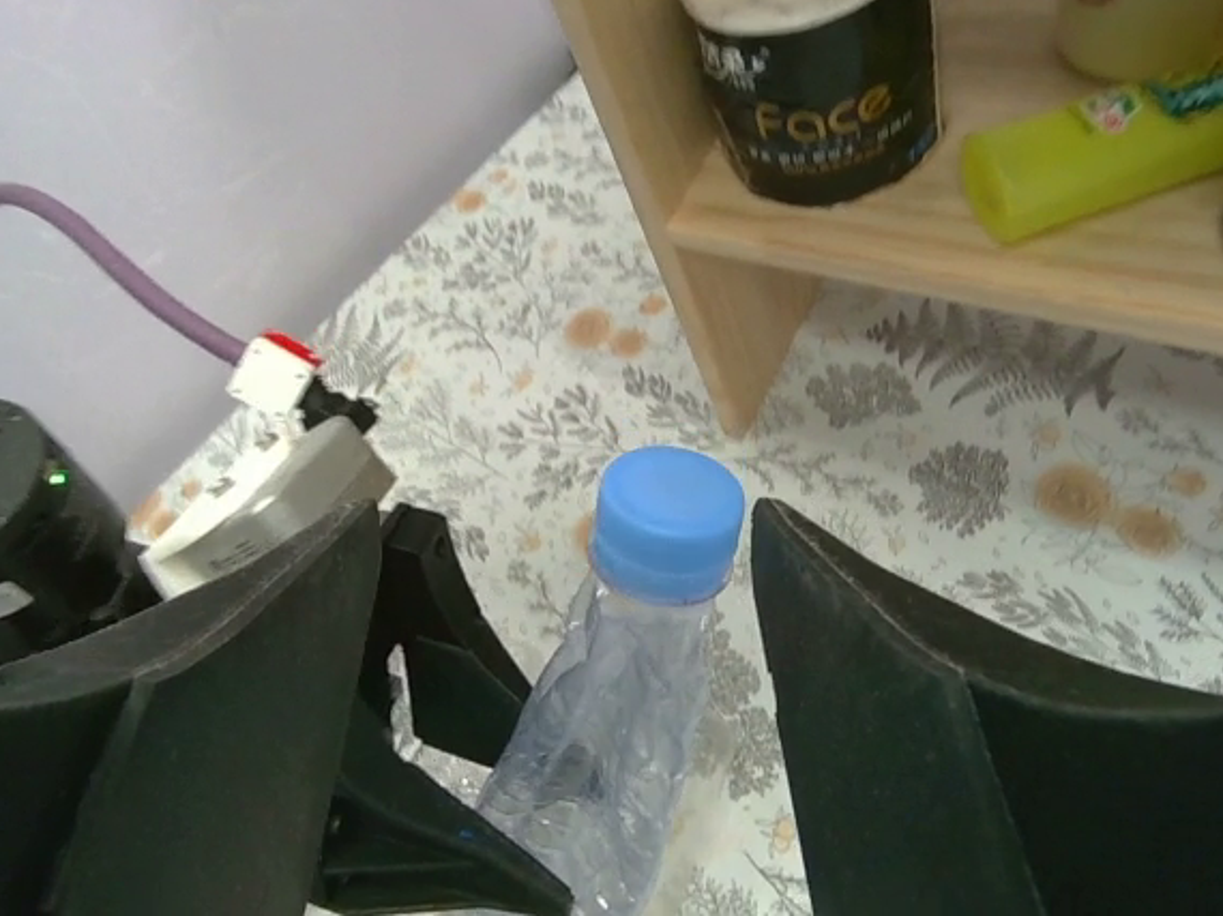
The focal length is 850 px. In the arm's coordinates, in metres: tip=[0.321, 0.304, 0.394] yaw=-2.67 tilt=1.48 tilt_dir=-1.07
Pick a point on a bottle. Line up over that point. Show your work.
Bottle: pixel (586, 777)
Where the gripper would land: (816, 832)
Gap right in the image ≈ -0.035 m
Gap up in the image ≈ -0.020 m (measured in the arm's xy plane; from this camera angle, the point appears above the landing spot)
Image right, in the arm's axes = (cos(yaw), sin(yaw)) = (cos(-2.67), sin(-2.67)) = (-0.891, -0.454)
Image up, in the arm's axes = (-sin(yaw), cos(yaw)) = (0.454, -0.891)
Move = gap right * image right + gap up * image up = -0.035 * (-0.891, -0.454) + (-0.020) * (0.454, -0.891) = (0.022, 0.034) m
Target = tip + move = (0.321, 0.304) + (0.022, 0.034) = (0.343, 0.338) m
Length of the move = sqrt(0.022^2 + 0.034^2) = 0.040 m
Lined up already (within 0.02 m)? 0.040 >= 0.02, so no
